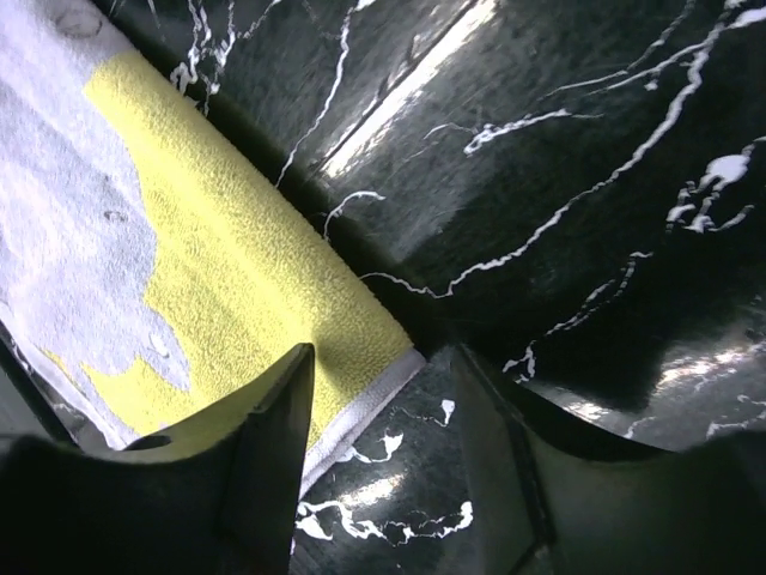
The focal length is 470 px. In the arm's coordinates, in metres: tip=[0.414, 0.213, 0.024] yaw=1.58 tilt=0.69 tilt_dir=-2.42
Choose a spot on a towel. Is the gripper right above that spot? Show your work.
Towel: pixel (163, 274)
Spot straight below the gripper: (382, 353)
Error right in the image ≈ -0.113 m
Error up in the image ≈ 0.006 m
Image right, in the arm's axes = (cos(yaw), sin(yaw)) = (cos(1.58), sin(1.58)) = (-0.009, 1.000)
Image up, in the arm's axes = (-sin(yaw), cos(yaw)) = (-1.000, -0.009)
Move = error right × image right + error up × image up = -0.113 × (-0.009, 1.000) + 0.006 × (-1.000, -0.009) = (-0.005, -0.113) m
New position = tip + move = (0.414, 0.213) + (-0.005, -0.113) = (0.409, 0.100) m
Length of the move = √((-0.005)² + (-0.113)²) = 0.113 m
Lined up (within 0.02 m)? 0.113 ≥ 0.02, so no
